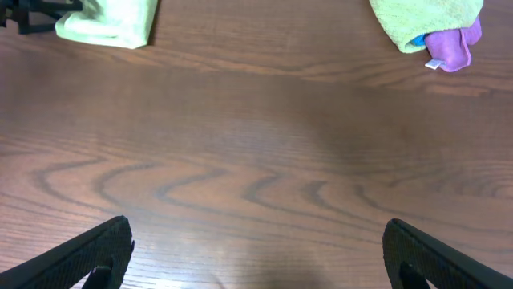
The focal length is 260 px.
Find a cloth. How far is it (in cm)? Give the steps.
Pixel: (108, 22)
Opposite edges: (55, 24), (151, 24)
Size in the image = 151 - 55 = 96 px
Physical size ≈ 16.2 cm
Depth = focal length * physical size / size in the image = 260 * 16.2 / 96 = 43.9 cm
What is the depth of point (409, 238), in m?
0.08
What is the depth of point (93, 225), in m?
0.39
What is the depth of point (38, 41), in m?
0.48
